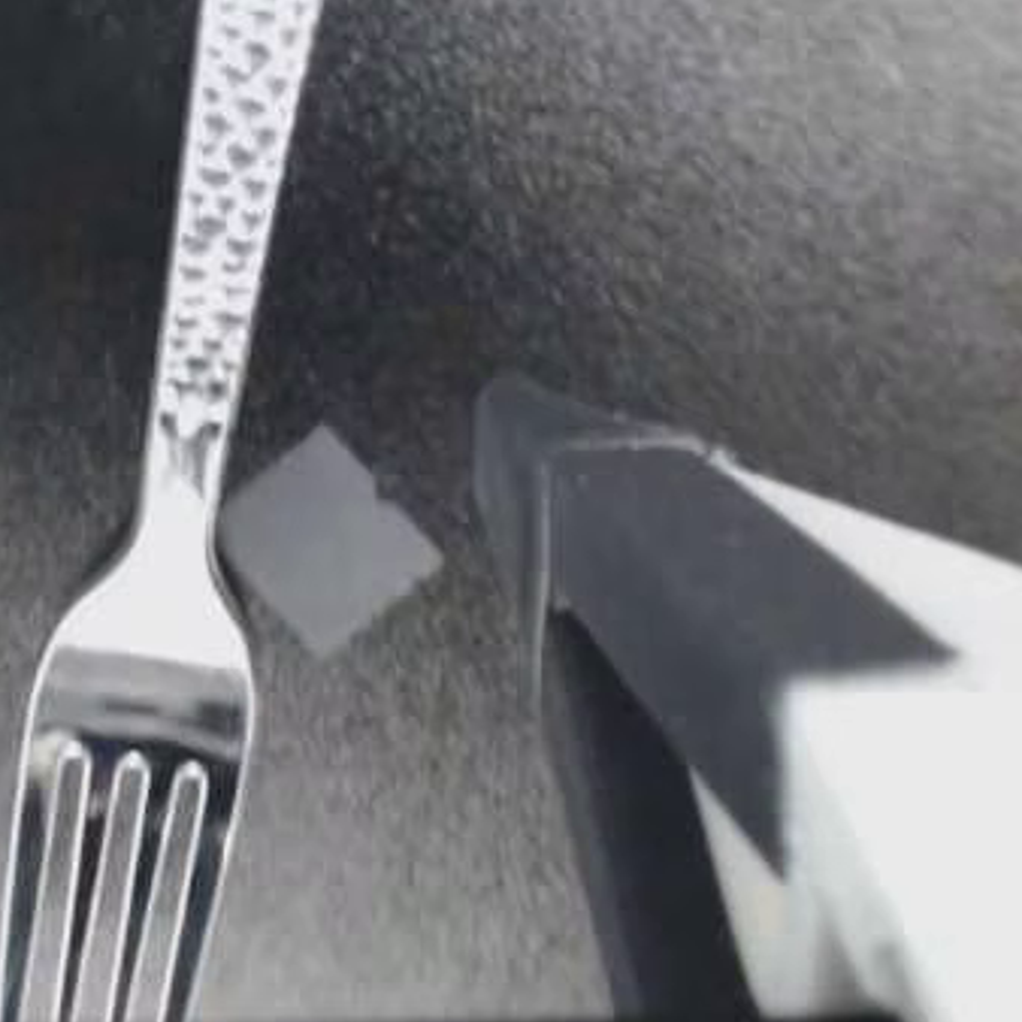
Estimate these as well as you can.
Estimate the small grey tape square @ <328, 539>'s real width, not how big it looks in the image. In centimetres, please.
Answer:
2.1 centimetres
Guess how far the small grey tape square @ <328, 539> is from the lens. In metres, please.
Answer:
0.213 metres
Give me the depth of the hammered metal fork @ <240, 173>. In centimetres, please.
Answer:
20.1 centimetres
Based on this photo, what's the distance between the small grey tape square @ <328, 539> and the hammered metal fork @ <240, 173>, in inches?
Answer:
1.7 inches
